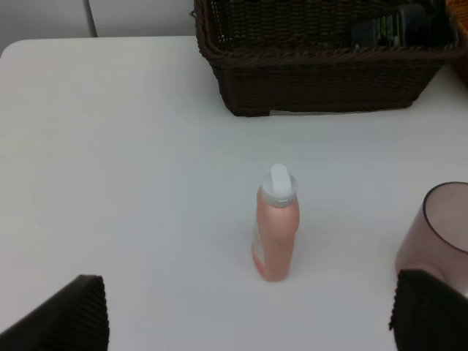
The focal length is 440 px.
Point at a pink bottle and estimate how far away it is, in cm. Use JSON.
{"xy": [277, 234], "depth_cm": 34.4}
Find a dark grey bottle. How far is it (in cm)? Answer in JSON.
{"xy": [398, 25], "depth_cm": 49.0}
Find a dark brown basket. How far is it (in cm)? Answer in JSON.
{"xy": [322, 88], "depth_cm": 49.7}
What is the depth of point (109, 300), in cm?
38.7
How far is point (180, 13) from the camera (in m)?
0.641
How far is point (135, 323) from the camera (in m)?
0.375
